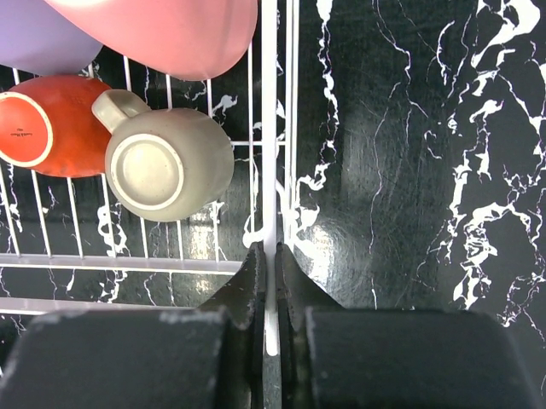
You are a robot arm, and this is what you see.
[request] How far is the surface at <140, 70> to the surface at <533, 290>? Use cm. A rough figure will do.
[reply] 36 cm
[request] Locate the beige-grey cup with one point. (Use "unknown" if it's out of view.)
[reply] <166, 166>
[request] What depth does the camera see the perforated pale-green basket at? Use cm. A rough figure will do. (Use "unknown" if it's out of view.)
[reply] unknown
